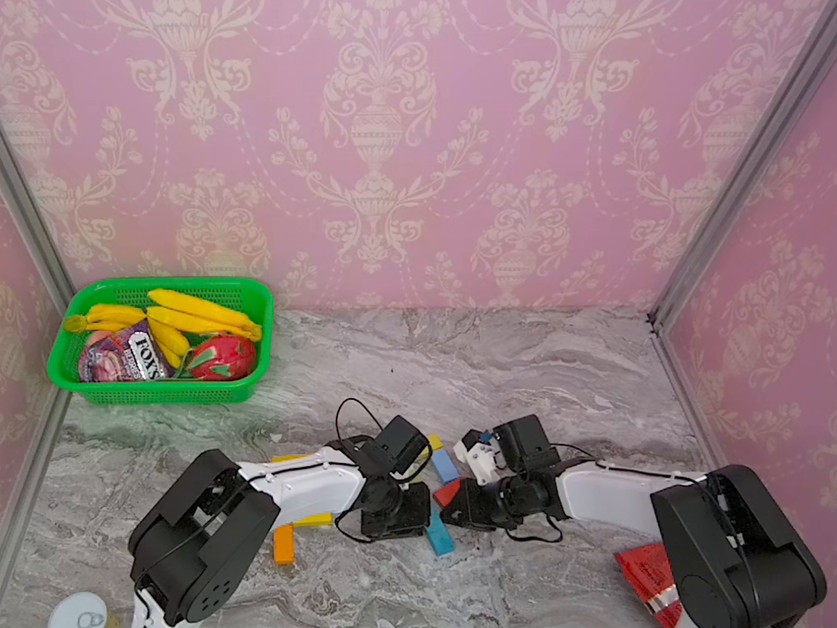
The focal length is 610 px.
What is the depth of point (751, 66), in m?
0.875
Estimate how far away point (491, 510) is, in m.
0.848
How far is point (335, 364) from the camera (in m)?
1.156
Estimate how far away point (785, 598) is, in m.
0.489
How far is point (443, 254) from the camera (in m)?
1.145
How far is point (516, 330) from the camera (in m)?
1.215
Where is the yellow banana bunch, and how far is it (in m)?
(169, 316), 1.104 m
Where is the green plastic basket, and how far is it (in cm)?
(120, 340), 107.2 cm
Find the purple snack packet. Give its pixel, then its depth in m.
(131, 353), 1.071 m
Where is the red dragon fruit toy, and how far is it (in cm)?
(212, 359), 105.3 cm
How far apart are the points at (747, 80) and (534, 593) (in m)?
0.812
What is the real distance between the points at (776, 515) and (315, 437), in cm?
67.7
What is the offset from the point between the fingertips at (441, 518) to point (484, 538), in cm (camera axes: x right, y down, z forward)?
6.3, 2.8, -1.5
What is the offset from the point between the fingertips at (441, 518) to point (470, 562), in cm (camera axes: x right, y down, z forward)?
3.6, 5.7, -3.8
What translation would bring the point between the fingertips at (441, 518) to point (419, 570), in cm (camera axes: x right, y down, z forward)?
-4.1, 6.6, -4.9
